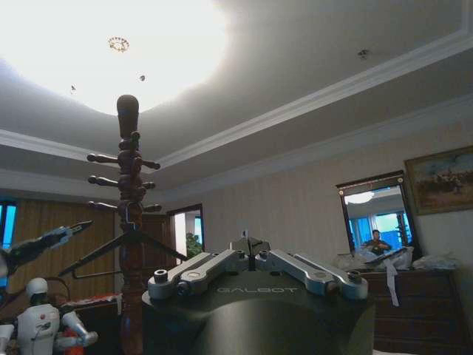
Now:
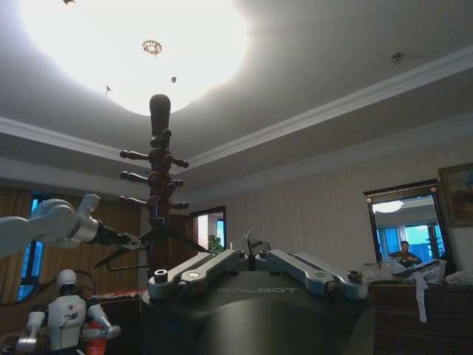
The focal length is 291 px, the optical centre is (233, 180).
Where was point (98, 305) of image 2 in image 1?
[73, 313]
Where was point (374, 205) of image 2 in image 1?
[346, 197]
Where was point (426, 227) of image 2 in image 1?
[395, 215]
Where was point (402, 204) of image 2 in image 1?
[373, 195]
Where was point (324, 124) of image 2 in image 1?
[296, 120]
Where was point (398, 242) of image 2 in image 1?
[370, 231]
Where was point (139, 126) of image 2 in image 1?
[107, 126]
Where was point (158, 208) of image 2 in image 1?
[129, 213]
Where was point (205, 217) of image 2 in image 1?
[182, 215]
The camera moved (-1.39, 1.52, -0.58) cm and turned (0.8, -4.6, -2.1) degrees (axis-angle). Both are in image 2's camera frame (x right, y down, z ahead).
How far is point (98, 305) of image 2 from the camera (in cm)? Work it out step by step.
Same point in image 1: (73, 313)
Lens distortion: small
With the camera's turn undone = (73, 313) rotated by (-0.8, 4.6, 2.1) degrees = (97, 307)
Disparity in y = 307 - 305 = 2 px, too small to triangulate
Estimated depth ≈ 260.4 cm
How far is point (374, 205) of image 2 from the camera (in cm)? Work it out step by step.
Same point in image 1: (346, 197)
Lens distortion: small
With the camera's turn undone = (346, 197) rotated by (-0.8, 4.6, 2.1) degrees = (373, 206)
Disparity in x = 373 - 374 = -1 px, too small to triangulate
Estimated depth ≈ 339.8 cm
